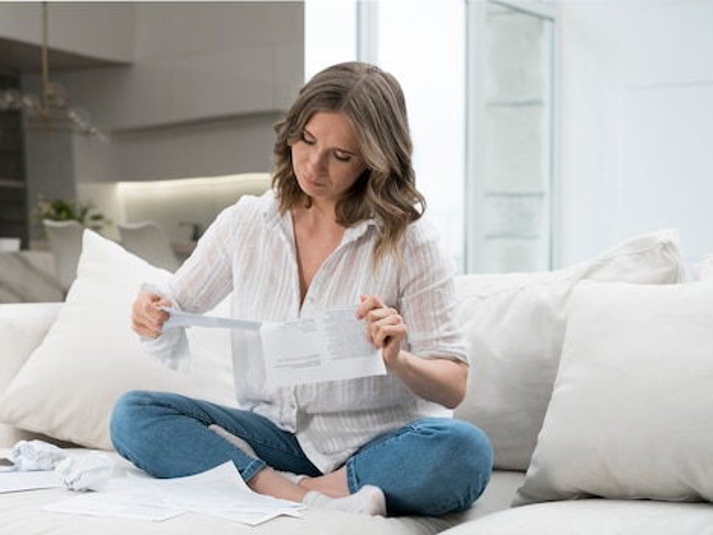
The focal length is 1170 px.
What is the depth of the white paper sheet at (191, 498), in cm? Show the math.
Opposite edges: (53, 503), (301, 514)
True span ~ 35.9 cm
Apparent span = sqrt((301 - 53)**2 + (514 - 503)**2) = 248 px
Depth = focal length * true span / apparent span = 1170 * 35.9 / 248 = 169.4 cm
